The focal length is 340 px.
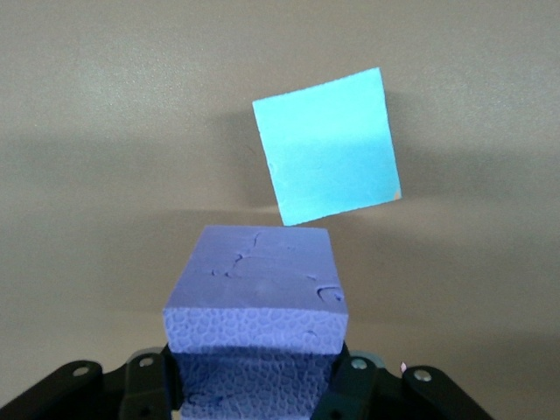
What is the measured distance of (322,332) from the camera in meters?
0.110

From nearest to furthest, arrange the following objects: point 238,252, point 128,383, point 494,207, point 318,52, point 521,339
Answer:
point 128,383, point 238,252, point 318,52, point 494,207, point 521,339

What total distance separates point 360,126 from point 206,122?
10.2 cm

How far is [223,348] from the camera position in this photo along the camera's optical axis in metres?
0.112

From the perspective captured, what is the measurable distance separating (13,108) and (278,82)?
16.8 cm

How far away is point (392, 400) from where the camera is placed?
0.338 ft

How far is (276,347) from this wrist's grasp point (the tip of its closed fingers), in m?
0.056

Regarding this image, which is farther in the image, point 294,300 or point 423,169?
point 423,169

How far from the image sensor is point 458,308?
0.783ft

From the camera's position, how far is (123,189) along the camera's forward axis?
0.224 meters

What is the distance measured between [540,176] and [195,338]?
0.227 metres

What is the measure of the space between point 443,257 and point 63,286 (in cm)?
27.0

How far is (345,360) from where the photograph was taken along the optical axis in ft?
0.381

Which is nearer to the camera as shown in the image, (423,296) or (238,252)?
(238,252)

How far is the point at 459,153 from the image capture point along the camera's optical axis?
211mm

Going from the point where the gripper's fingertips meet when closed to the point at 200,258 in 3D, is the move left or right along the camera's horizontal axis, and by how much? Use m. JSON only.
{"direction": "left", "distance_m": 0.022}

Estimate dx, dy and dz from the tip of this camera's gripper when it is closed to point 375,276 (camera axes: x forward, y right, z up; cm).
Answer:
(7.0, 7.5, 1.9)

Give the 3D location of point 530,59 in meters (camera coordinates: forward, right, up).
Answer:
(0.197, 0.145, 0.090)

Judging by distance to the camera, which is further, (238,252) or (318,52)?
(318,52)

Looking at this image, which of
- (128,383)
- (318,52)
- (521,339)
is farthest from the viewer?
(521,339)

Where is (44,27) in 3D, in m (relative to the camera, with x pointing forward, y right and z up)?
(0.200, -0.142, 0.111)

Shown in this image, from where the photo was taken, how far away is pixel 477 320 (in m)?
0.241

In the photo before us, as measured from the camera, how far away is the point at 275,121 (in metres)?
0.155

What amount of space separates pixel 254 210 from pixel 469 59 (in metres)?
0.159

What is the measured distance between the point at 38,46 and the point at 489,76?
27.1cm

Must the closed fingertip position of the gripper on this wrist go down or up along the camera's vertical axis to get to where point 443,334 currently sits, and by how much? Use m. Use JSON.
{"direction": "down", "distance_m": 0.025}

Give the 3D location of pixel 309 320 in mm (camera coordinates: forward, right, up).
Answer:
(108, 8, -34)
